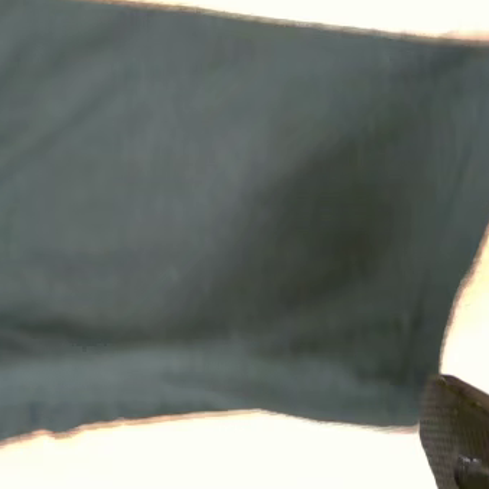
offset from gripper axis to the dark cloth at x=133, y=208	left 4.5 centimetres, down 4.4 centimetres
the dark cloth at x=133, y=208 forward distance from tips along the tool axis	21.1 centimetres
